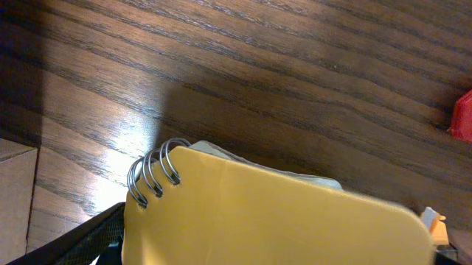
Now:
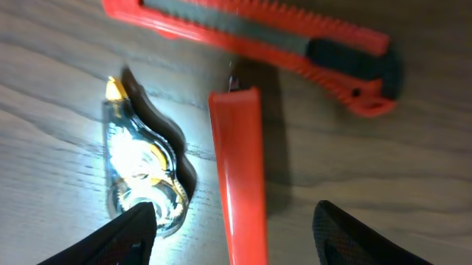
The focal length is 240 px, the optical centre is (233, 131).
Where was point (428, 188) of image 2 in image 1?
out of view
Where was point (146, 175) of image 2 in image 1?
out of view
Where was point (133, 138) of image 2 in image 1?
out of view
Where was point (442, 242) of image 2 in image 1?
out of view
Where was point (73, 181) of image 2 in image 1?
out of view
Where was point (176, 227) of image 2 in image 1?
out of view
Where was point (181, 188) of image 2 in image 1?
out of view
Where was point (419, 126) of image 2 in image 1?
out of view
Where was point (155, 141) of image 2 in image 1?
out of view
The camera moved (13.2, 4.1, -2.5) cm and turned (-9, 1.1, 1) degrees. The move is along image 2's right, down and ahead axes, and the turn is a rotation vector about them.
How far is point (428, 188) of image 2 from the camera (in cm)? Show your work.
Same point in image 1: out of view, so can't triangulate
Estimated depth ≈ 14.8 cm
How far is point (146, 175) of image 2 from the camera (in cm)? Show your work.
Same point in image 1: out of view, so can't triangulate
Estimated depth ≈ 13.3 cm
